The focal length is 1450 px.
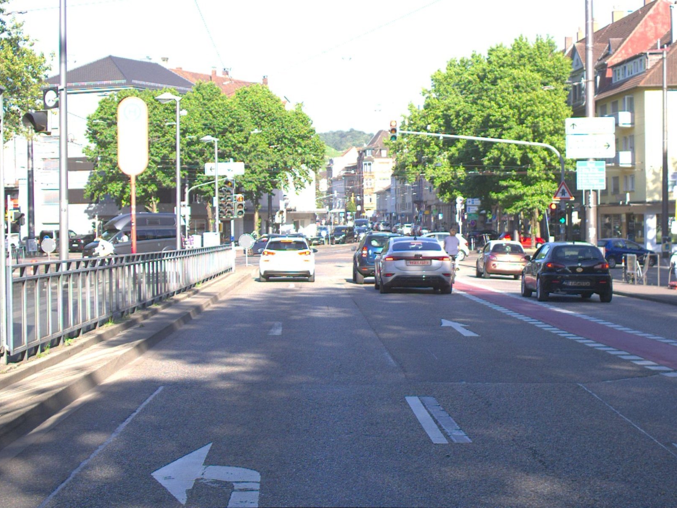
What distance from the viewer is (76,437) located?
1103 centimetres

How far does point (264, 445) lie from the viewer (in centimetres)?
1058

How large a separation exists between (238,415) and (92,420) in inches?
49.2

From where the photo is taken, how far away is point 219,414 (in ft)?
40.9

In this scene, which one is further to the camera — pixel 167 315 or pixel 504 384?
pixel 167 315

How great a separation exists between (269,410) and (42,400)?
1973 millimetres

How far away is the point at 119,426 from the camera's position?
38.2 feet

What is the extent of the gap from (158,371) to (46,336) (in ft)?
5.30

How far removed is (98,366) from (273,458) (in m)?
5.81

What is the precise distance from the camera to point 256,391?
1432 centimetres

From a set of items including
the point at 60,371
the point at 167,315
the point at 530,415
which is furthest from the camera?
the point at 167,315

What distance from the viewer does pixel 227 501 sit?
8338 mm

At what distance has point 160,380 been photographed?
1535cm

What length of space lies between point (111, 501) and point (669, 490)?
335 cm

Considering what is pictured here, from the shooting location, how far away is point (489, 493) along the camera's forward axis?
8701 mm

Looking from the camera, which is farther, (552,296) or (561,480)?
(552,296)

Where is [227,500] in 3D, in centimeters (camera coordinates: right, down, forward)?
(-64, 141, 836)

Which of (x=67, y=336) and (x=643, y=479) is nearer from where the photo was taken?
(x=643, y=479)

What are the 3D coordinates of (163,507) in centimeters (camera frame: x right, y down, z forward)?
(-99, 142, 817)

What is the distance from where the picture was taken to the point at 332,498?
846 cm

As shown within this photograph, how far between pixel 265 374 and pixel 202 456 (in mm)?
5983

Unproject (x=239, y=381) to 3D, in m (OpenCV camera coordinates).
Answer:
(-1.05, 1.34, 15.32)

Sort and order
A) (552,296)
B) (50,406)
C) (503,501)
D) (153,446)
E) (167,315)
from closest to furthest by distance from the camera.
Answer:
(503,501)
(153,446)
(50,406)
(167,315)
(552,296)
